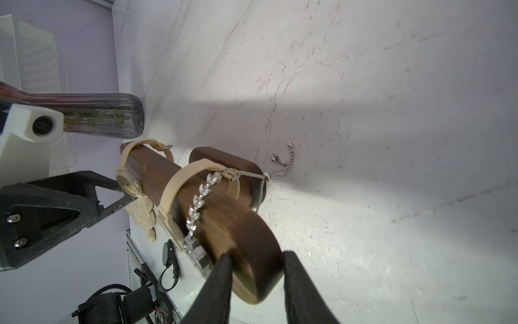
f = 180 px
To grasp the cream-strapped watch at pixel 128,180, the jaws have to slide left.
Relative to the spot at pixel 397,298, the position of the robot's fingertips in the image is higher.
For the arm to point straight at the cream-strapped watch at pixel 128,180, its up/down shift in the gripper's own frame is 2.6 centimeters down.
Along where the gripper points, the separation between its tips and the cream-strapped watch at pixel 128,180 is 11.1 centimeters.
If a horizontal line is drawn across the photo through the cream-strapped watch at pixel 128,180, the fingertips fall below it.
